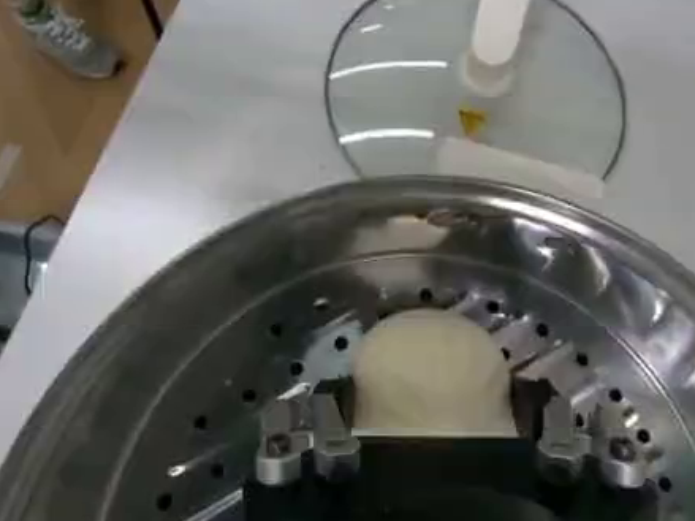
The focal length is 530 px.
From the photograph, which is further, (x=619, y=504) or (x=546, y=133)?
(x=546, y=133)

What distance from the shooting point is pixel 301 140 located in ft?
1.551

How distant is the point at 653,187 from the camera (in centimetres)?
45.1

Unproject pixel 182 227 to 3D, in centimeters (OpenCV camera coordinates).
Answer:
(-13.3, -2.7, 44.6)

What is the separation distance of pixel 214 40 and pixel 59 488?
0.425m

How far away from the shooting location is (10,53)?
1.503 meters

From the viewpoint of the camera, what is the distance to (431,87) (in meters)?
0.489

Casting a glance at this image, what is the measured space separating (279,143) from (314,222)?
247mm

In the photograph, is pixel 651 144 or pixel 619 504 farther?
pixel 651 144

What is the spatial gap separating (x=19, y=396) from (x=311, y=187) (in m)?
0.266

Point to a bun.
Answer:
[429, 376]

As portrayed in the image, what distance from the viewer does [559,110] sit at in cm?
48.0

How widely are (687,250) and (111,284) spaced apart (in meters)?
0.483

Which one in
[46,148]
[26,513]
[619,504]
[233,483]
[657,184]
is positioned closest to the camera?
[619,504]

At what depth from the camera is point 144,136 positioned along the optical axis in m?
0.477

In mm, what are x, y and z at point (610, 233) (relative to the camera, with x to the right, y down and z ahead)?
(119, -12, 225)

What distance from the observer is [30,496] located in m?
0.189

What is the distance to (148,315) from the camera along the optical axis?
0.708 ft
